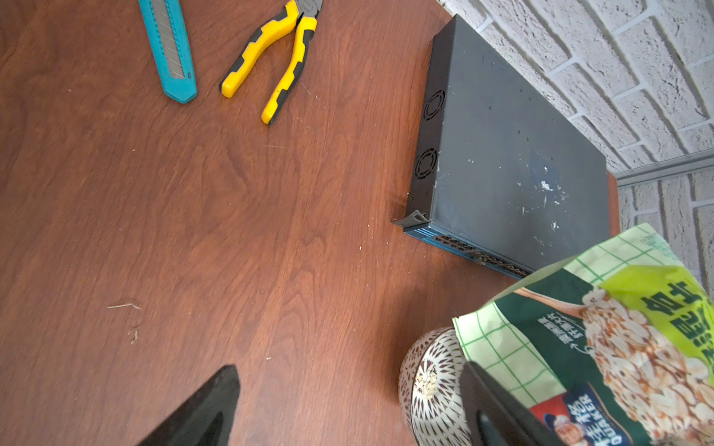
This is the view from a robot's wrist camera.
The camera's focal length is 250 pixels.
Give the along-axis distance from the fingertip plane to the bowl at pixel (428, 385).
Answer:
7.8 cm
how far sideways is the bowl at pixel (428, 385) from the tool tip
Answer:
right: 6.8 cm
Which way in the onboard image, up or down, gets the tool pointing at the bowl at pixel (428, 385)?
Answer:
down
